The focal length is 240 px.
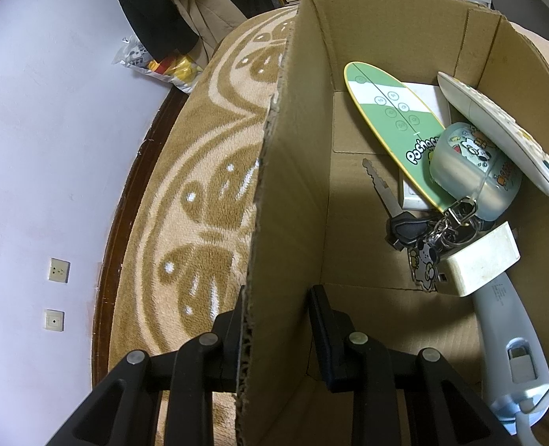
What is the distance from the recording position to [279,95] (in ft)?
0.250

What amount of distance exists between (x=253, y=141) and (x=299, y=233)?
0.162 m

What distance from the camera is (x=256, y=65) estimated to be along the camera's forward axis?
28.1 centimetres

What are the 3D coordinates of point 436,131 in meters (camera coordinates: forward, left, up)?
(0.133, -0.112, 0.065)

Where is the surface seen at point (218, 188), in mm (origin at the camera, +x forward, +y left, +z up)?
(235, 55, 34)

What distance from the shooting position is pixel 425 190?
0.129 metres

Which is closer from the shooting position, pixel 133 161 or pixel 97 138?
pixel 97 138

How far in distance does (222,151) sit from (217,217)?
0.251 ft

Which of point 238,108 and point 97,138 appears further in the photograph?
point 97,138

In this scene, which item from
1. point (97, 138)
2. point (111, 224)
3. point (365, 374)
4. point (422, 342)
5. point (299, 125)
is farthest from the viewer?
point (111, 224)

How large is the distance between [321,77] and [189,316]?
0.223 m

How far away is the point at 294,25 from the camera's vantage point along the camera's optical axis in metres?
0.089

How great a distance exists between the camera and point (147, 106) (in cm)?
92.1

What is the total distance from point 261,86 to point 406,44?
0.180 meters

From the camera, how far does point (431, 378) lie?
0.166ft

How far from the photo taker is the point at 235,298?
0.185 m

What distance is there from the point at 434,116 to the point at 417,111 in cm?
1.3

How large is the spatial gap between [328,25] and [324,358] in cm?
19.1

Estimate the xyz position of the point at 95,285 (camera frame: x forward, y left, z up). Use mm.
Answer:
(801, 761, -256)

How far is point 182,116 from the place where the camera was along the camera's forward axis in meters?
0.313

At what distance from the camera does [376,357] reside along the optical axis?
0.211 feet

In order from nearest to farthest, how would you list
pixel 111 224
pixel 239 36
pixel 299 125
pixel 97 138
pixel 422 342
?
pixel 299 125
pixel 422 342
pixel 239 36
pixel 97 138
pixel 111 224

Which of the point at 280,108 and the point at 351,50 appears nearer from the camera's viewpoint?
the point at 280,108
